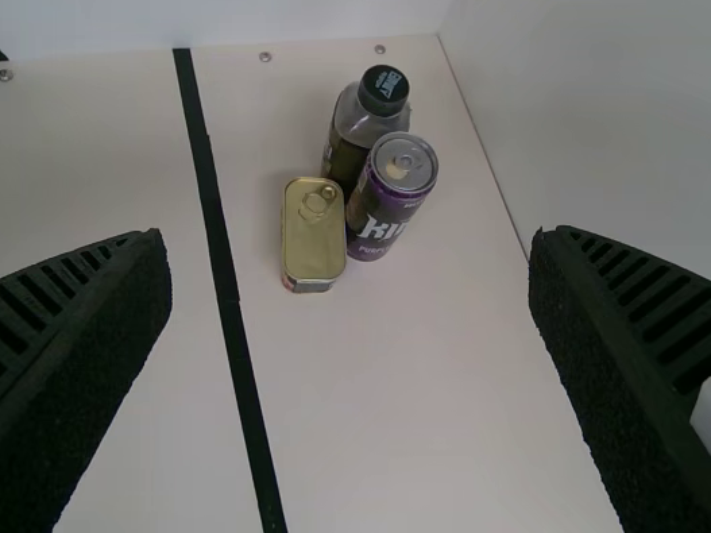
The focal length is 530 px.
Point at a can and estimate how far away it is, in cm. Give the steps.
Pixel: (401, 172)
Endpoints: (358, 183), (414, 212)
Apparent size = √((414 − 358)² + (212 − 183)²) = 63 px
Physical size ≈ 5.1 cm
Depth = focal length × physical size / apparent size = 530 × 5.1 / 63 = 42.9 cm
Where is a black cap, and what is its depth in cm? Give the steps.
Pixel: (382, 91)
Endpoints: (376, 113), (391, 66)
Apparent size = √((391 − 376)² + (113 − 66)²) = 49 px
Physical size ≈ 4.1 cm
Depth = focal length × physical size / apparent size = 530 × 4.1 / 49 = 44.3 cm
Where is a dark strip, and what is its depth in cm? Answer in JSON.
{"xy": [266, 485], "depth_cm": 42.5}
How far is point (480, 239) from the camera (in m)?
0.576
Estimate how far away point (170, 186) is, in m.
0.512
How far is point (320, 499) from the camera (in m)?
0.430
